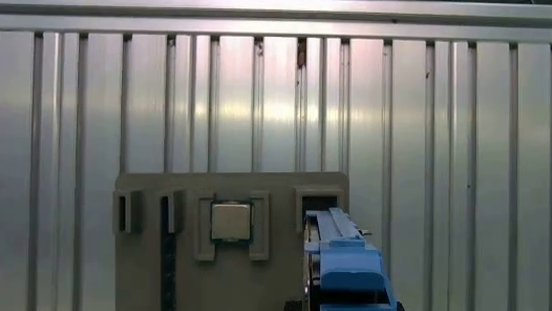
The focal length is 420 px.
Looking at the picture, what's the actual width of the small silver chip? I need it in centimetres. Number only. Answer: 3.3
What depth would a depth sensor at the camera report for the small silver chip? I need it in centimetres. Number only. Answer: 35.8
